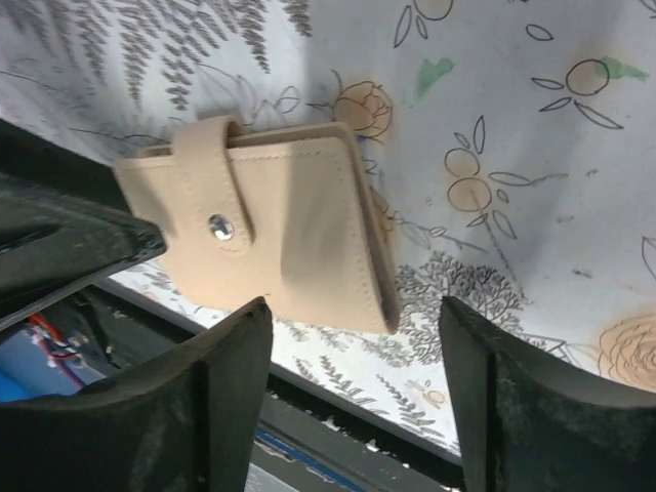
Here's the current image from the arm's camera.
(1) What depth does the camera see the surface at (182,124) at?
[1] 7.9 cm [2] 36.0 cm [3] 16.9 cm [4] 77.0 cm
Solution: [3]
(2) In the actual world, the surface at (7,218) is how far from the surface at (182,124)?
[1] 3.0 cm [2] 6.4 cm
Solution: [2]
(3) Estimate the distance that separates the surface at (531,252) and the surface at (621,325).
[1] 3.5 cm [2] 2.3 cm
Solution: [1]
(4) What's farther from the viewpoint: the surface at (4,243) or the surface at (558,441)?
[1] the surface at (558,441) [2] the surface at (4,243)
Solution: [2]
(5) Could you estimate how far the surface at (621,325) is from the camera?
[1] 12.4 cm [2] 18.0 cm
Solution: [1]
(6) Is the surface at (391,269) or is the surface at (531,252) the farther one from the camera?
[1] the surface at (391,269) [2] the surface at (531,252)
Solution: [1]
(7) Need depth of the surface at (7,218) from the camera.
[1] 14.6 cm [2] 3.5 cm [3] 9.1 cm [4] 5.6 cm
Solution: [1]
